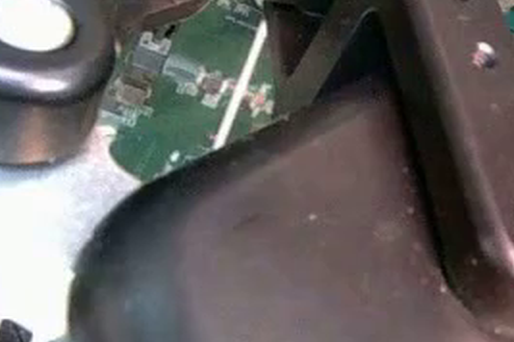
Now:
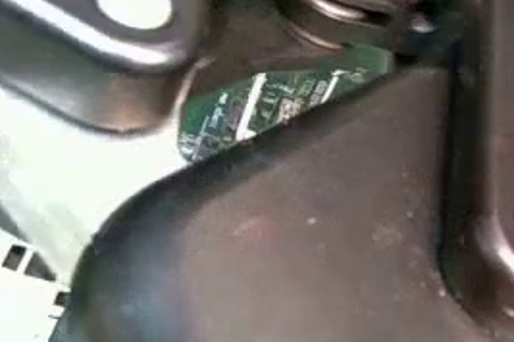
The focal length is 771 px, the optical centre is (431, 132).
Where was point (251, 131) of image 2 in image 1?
hidden
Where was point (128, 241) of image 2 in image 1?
on the gripper
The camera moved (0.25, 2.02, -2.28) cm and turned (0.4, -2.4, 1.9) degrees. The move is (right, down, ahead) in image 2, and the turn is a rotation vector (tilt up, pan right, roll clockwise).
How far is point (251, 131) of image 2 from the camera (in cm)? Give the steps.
In image 1: hidden, so can't triangulate
Depth ≈ 23.6 cm
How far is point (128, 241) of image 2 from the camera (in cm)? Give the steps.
In image 1: it moves with the camera, so can't triangulate
Depth ≈ 5.5 cm
